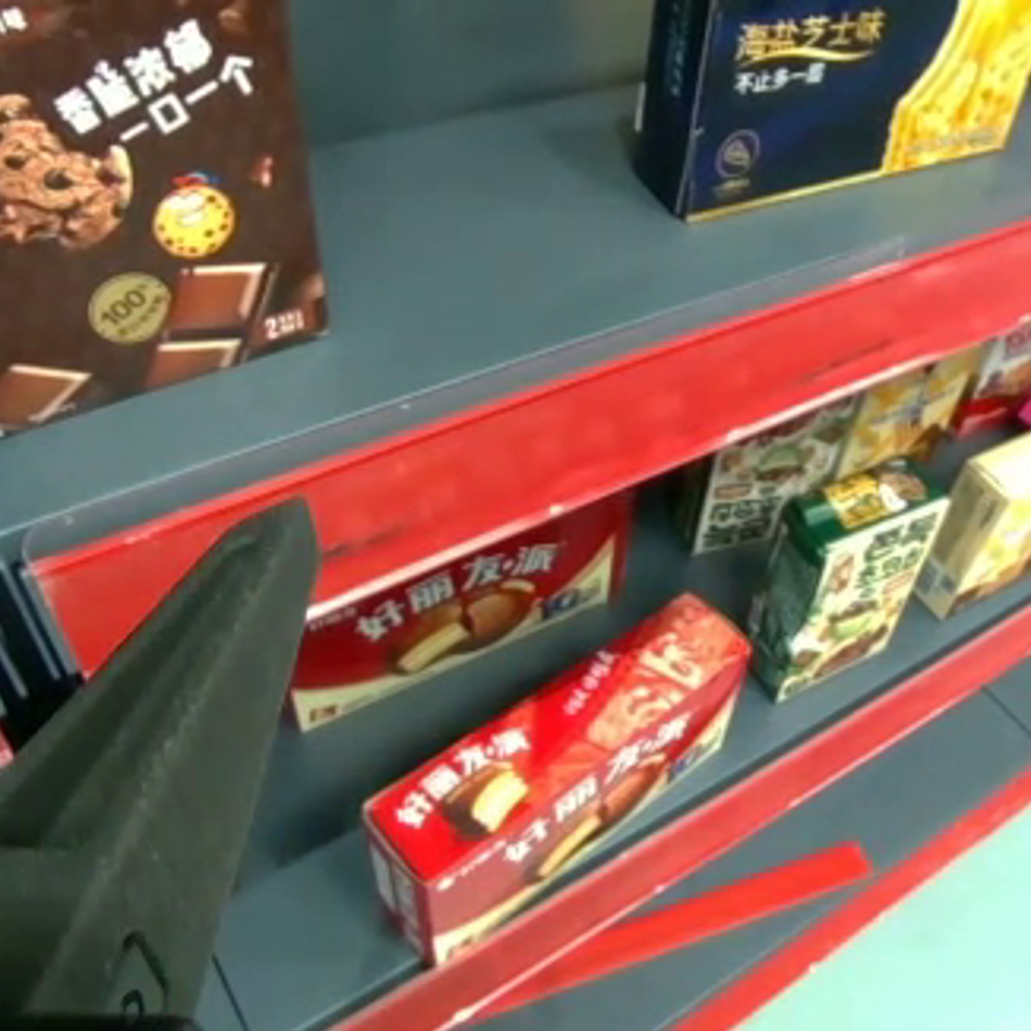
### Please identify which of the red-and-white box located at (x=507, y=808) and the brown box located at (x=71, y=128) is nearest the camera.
the brown box

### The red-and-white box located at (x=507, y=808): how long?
27.3 cm

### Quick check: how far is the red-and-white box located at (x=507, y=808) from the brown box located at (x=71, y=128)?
43.8 cm

